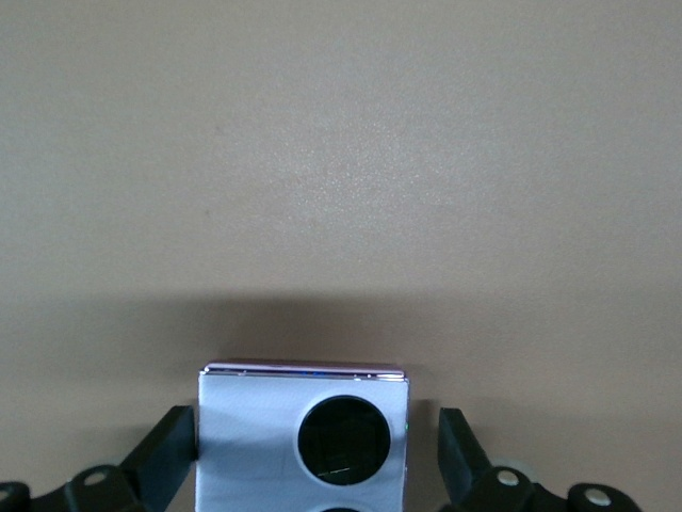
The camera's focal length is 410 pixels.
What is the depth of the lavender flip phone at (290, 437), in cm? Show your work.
Actual size ~ 7.2 cm
Edge pixels: (198, 435), (405, 440)
Size in pixels = sqrt((405 - 198)**2 + (440 - 435)**2) = 207 px
Depth = focal length * actual size / size in pixels = 410 * 7.2 / 207 = 14.3 cm
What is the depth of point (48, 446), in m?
0.154
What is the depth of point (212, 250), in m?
0.155
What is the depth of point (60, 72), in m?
0.150
